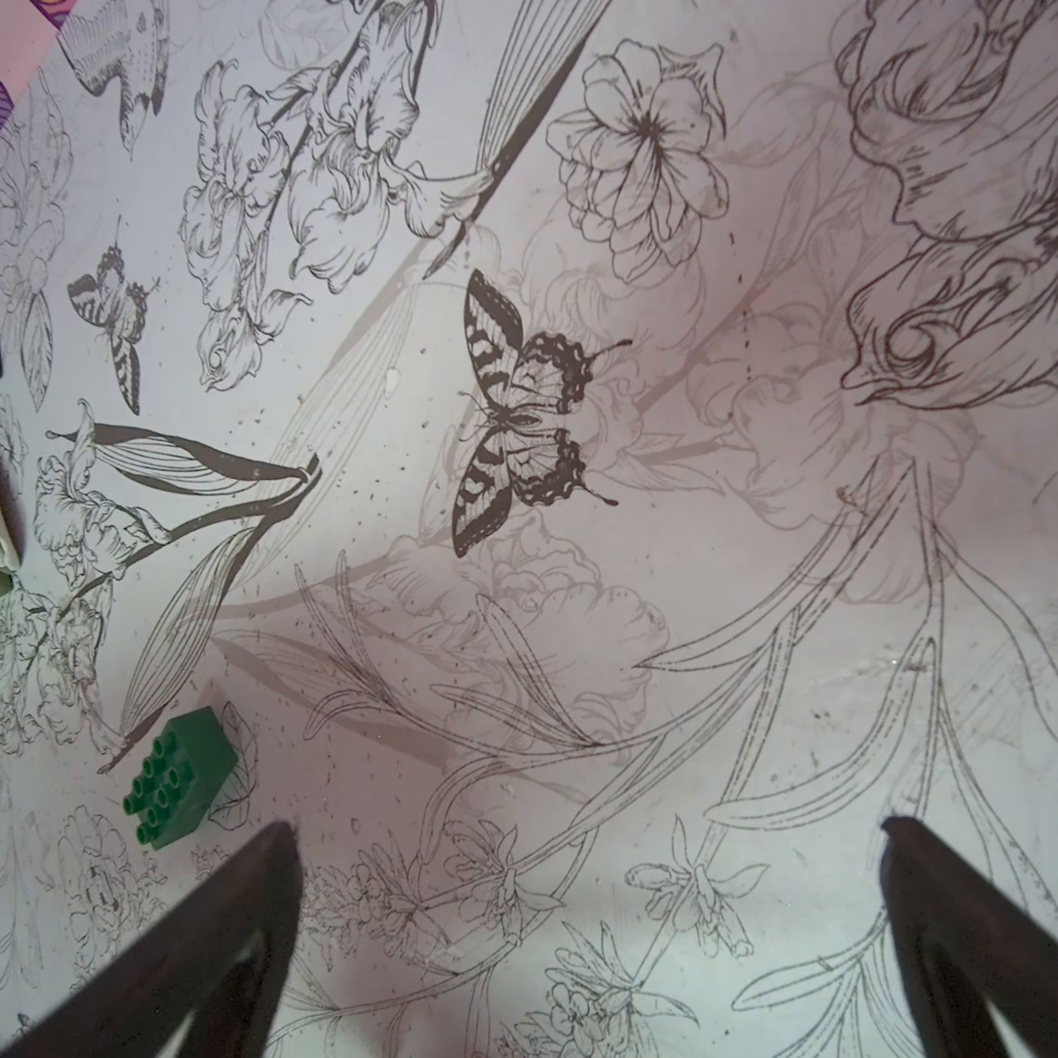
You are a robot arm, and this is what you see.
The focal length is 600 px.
Query: Does the green brick at pixel (188, 765) measure wider than 0.07m across? Return JSON.
Result: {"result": false}
